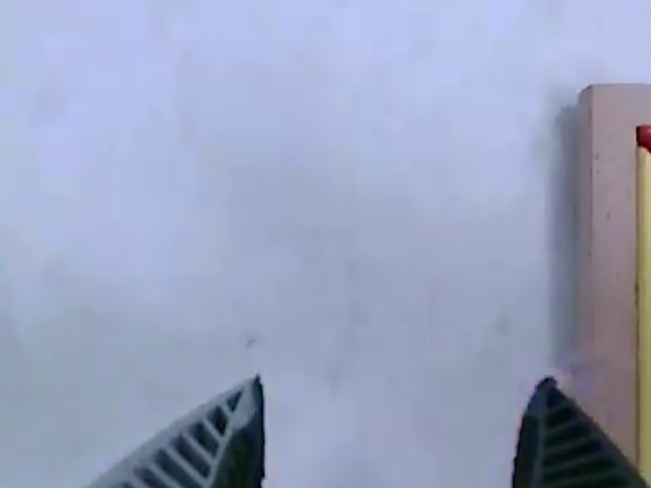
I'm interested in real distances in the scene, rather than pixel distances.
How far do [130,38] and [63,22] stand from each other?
1.5 centimetres

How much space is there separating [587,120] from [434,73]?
0.033m

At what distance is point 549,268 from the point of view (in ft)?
0.533

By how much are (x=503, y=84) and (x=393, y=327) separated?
5.8cm

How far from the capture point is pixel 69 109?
0.517ft

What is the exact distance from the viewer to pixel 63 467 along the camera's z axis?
153 mm

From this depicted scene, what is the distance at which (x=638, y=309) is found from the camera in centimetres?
15.6

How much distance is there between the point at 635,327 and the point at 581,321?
0.010 metres

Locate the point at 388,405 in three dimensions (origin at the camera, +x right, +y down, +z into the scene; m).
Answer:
(0.013, 0.034, 0.158)

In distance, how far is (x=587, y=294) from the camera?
6.19 inches

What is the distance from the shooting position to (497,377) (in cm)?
16.0

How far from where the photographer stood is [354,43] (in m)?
0.163

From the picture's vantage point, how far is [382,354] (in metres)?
0.159

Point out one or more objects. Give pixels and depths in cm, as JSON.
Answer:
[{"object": "wooden tray", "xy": [607, 242], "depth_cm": 15.6}]

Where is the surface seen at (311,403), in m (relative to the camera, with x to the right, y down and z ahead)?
(-0.003, 0.034, 0.157)
